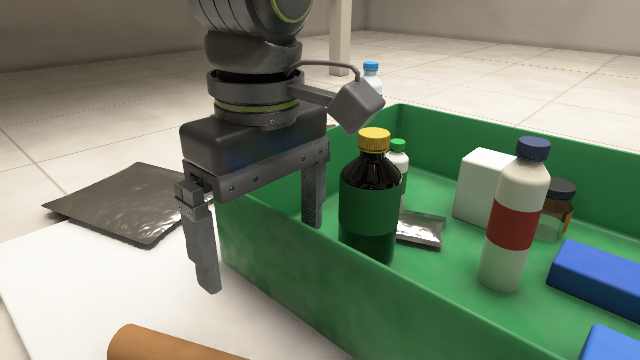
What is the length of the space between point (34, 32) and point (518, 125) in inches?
69.55

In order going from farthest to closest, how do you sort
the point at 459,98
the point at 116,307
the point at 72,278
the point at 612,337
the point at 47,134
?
the point at 459,98 → the point at 47,134 → the point at 72,278 → the point at 116,307 → the point at 612,337

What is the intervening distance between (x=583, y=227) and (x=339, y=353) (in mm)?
404

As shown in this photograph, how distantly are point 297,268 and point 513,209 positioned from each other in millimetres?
217

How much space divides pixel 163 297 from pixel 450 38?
260.8cm

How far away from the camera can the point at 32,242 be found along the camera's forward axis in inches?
20.05

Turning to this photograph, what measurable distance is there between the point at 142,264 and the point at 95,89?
3.411 feet

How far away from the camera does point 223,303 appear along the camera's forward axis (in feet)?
1.360

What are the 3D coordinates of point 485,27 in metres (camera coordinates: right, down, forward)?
(1.025, -0.945, 2.395)

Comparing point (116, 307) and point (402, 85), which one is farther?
point (402, 85)

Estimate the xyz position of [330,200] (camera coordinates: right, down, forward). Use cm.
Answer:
(1.6, 3.2, 60.2)

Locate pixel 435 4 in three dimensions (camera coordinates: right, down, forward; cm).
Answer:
(76.4, -116.1, 255.8)

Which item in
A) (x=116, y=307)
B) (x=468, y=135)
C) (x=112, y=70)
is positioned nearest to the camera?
(x=116, y=307)

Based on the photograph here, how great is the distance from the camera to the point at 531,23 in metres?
2.221

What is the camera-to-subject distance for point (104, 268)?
464mm

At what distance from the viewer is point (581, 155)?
52.2 cm

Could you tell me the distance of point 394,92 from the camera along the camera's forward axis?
4.155 feet

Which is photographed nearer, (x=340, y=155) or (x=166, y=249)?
(x=166, y=249)

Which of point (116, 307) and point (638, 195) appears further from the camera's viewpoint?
point (638, 195)

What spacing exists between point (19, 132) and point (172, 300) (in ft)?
2.522

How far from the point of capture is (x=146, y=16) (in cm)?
180.3

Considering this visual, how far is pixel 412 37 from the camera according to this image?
2604mm

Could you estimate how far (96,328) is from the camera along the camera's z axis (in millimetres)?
383
